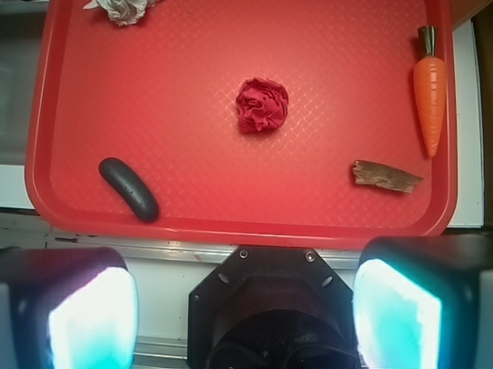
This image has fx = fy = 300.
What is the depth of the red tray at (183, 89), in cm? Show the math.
Real size ≈ 41.5 cm
Edge pixels: (36, 81), (454, 106)
Size in the image = √((454 - 36)² + (106 - 81)²) = 419 px
Depth = focal length × real size / size in the image = 300 × 41.5 / 419 = 29.7 cm
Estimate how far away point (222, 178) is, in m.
0.29
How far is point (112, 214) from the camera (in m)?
0.29
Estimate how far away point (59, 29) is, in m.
0.30
